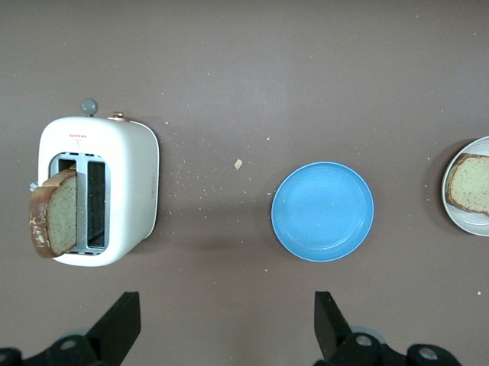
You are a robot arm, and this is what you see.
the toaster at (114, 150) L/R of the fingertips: Left
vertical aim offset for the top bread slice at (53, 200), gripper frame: 3 centimetres up
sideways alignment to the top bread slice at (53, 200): 23 centimetres to the left
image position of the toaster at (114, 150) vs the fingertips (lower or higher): Higher
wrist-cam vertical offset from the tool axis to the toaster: 9 centimetres up
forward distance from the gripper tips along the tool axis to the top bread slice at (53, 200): 21 centimetres
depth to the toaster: 41 centimetres
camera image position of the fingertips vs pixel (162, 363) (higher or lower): Higher
